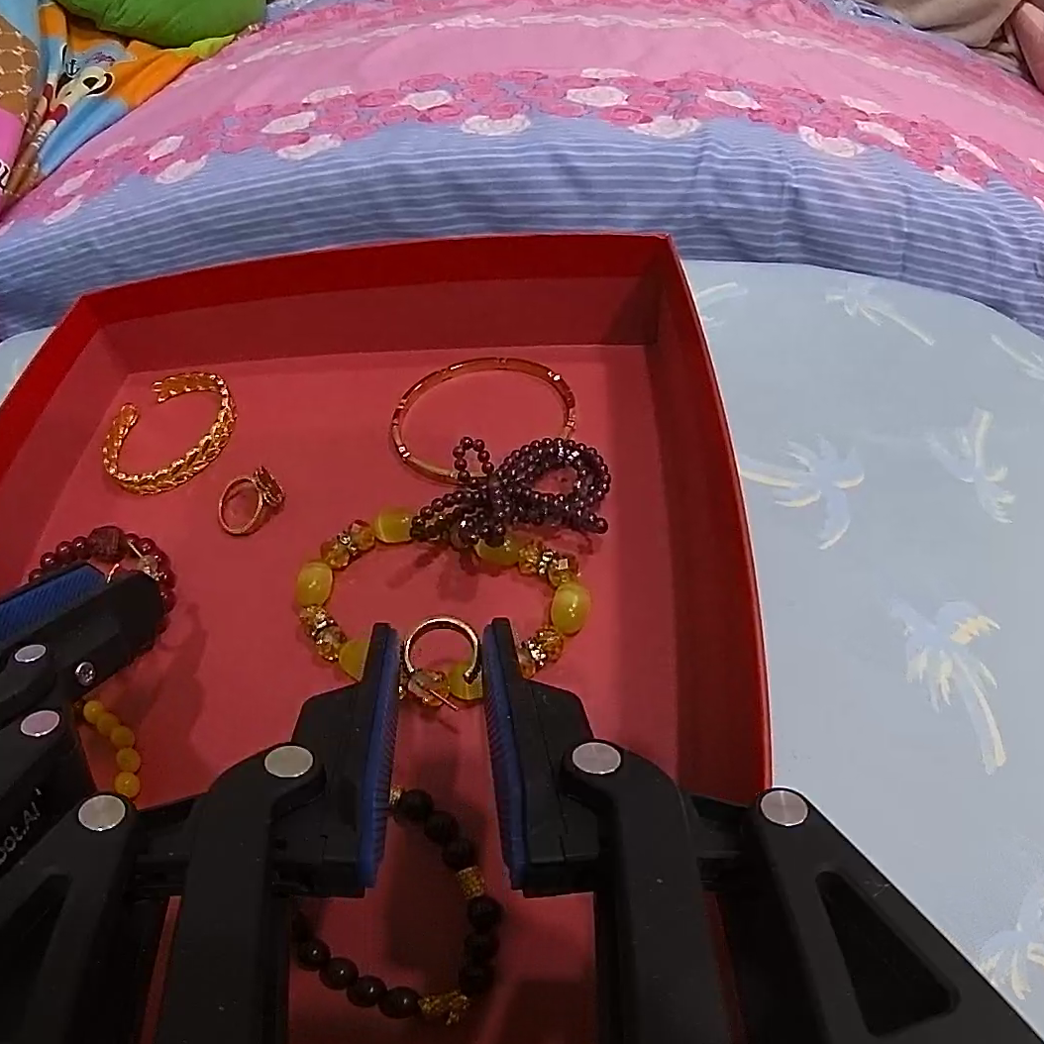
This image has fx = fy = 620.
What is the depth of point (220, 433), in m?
0.22
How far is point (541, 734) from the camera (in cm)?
8.6
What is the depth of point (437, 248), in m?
0.20
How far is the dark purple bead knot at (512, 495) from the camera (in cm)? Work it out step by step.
Physical size ≈ 4.9 cm
Edges: (441, 496), (608, 494)
Apparent size = √((608 − 441)² + (496 − 494)²) = 167 px
Distance from the camera = focal length × physical size ÷ apparent size = 620 × 4.9 ÷ 167 = 18.2 cm
